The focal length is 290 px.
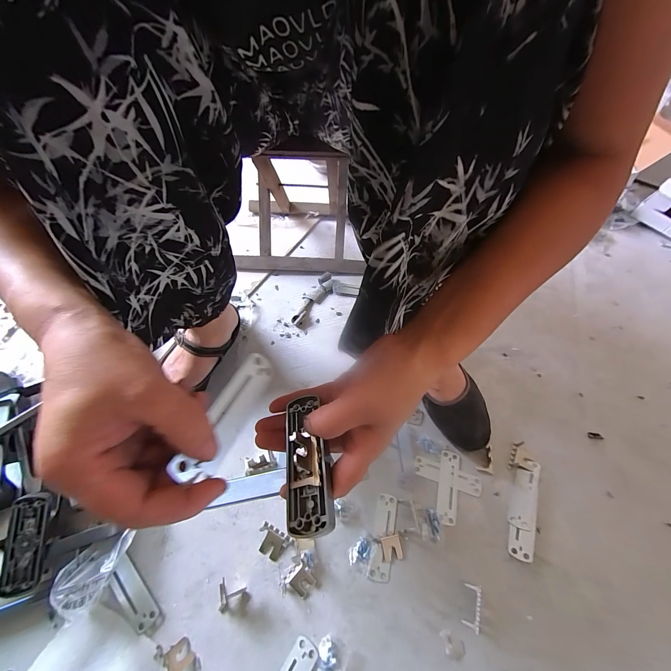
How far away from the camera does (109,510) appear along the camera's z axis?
0.138 meters

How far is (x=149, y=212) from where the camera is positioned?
221 millimetres

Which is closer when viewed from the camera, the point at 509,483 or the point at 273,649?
the point at 273,649

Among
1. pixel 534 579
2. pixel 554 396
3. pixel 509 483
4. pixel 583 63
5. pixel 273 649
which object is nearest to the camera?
pixel 583 63

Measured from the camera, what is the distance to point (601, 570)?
36.1cm

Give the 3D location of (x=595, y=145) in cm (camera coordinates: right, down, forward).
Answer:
(18.1, -13.2, 20.5)

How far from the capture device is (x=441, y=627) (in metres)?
0.334

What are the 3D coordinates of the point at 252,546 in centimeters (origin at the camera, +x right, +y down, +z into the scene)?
(-10.7, 27.1, 37.9)

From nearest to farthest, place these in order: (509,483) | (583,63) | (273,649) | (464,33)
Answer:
(464,33) < (583,63) < (273,649) < (509,483)

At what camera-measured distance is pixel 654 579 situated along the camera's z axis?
0.358 metres

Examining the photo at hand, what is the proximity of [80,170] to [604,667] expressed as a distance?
65.5cm

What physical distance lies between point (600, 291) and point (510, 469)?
48.3 cm

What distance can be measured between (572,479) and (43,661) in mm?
672

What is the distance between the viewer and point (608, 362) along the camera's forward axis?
0.525 m

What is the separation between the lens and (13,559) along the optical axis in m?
0.328

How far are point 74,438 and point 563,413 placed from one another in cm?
60.2

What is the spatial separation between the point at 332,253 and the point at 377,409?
0.562 meters

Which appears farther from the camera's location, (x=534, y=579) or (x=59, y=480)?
(x=534, y=579)

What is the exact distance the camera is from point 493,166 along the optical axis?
186 millimetres

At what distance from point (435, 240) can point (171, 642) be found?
0.504 m

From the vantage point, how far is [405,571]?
0.363 meters

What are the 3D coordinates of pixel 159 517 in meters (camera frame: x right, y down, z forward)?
(-0.090, 0.093, 0.150)

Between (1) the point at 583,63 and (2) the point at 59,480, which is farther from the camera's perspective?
(1) the point at 583,63
